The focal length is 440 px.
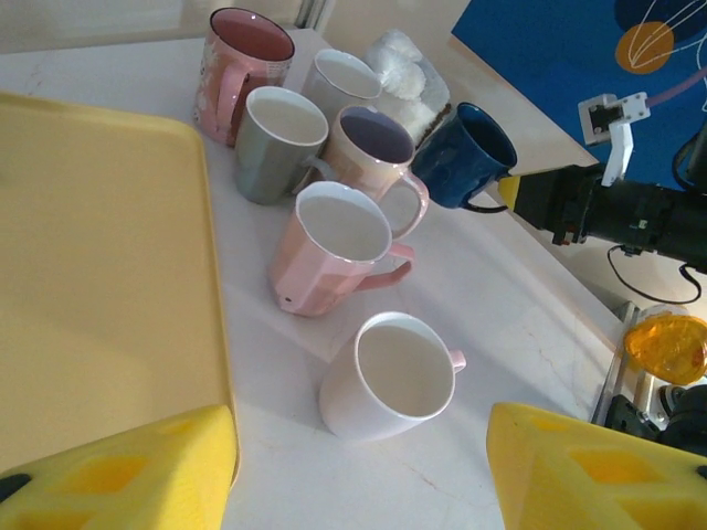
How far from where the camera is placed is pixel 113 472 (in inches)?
2.83

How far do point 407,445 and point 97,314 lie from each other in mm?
277

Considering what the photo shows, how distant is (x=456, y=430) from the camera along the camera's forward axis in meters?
0.413

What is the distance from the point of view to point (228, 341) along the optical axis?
366 millimetres

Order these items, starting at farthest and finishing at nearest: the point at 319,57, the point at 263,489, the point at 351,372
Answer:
the point at 319,57 → the point at 263,489 → the point at 351,372

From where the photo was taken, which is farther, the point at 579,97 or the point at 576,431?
the point at 579,97

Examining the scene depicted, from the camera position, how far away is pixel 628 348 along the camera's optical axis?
1.946 feet

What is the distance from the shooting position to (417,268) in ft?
1.700

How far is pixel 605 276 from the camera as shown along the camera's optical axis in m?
0.695

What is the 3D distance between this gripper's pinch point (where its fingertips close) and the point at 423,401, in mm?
236

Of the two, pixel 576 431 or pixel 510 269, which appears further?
pixel 510 269

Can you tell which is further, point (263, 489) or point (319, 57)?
point (319, 57)

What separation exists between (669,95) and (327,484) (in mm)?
610

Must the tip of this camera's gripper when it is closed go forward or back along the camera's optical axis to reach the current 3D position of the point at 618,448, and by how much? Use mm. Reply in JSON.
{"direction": "back", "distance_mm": 24}

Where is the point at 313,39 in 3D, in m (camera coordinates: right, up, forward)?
(-0.070, 0.385, 0.738)

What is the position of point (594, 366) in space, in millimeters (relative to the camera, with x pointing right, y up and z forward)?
(312, -132, 558)

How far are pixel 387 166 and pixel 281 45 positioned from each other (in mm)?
186

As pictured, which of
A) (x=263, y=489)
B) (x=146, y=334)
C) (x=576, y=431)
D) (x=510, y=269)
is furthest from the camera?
(x=510, y=269)

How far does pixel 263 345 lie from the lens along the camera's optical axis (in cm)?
37.8

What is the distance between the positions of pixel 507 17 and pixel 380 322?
1.736 ft

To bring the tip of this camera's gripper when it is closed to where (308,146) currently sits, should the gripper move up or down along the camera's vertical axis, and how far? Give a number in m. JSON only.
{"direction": "up", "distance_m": 0.143}

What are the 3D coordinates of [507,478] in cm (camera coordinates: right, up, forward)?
(3.0, -4.1, 8.3)

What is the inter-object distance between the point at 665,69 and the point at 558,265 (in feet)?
0.936

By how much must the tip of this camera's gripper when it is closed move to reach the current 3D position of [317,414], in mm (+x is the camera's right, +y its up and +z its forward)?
(-32, -91, 271)

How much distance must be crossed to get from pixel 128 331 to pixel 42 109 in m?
0.248

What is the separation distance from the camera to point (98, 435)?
288mm

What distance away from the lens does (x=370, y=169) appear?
0.413 meters
